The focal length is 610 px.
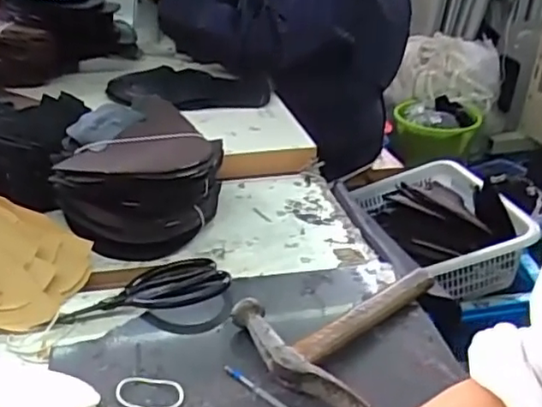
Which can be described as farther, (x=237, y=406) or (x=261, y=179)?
(x=261, y=179)

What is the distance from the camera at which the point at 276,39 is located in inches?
41.04

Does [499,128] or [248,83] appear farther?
[499,128]

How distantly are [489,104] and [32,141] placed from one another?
176.8 cm

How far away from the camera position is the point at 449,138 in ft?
6.484

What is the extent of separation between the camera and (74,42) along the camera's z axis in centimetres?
102.5

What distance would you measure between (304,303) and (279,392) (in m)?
0.121

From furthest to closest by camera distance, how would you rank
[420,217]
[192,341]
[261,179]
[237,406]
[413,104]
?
[413,104] > [420,217] > [261,179] > [192,341] > [237,406]

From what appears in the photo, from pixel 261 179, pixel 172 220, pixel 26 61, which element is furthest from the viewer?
pixel 26 61

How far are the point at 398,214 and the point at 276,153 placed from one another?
0.337 meters

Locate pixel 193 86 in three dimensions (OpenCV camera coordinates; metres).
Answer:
(-0.131, -0.195, 1.027)

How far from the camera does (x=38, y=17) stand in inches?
39.25

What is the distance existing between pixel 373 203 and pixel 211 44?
457 mm

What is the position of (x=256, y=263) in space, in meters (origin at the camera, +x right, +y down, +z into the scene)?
(-0.016, 0.065, 0.667)

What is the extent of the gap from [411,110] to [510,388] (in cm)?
183.8

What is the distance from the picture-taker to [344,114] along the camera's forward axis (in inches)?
49.31

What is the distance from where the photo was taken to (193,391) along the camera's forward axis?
0.484 m

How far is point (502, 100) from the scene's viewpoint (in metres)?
2.198

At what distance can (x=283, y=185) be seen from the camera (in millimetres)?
819

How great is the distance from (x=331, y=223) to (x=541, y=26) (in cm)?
173.6

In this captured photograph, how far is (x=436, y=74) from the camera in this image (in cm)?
216.5

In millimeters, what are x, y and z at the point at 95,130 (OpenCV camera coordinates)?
(-204, -85, 704)

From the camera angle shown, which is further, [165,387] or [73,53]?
[73,53]
